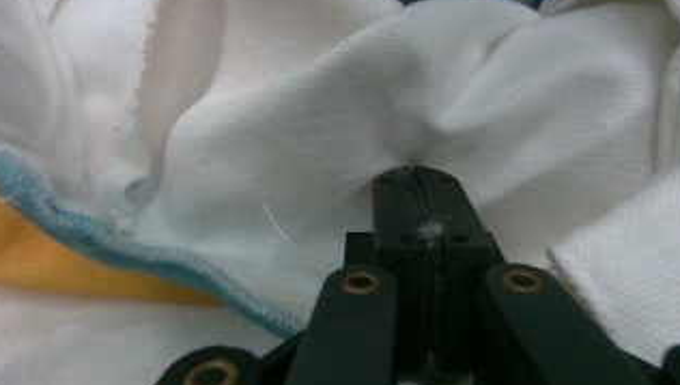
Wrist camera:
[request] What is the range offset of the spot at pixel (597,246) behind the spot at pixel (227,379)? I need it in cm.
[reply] 2.1 centimetres
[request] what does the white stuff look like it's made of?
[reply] woven fabric
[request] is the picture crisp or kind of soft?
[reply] a bit soft and grainy
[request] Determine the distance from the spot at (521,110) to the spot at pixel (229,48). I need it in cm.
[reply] 8.4 centimetres
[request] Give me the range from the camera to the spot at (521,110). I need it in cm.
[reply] 9.8 centimetres
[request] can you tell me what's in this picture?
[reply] a closed black gripper is up against crumpled white fabric, with a blue stitched edge and a patch of yellow-orange cloth on the left.
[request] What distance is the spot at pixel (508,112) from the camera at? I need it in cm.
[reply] 9.9 centimetres
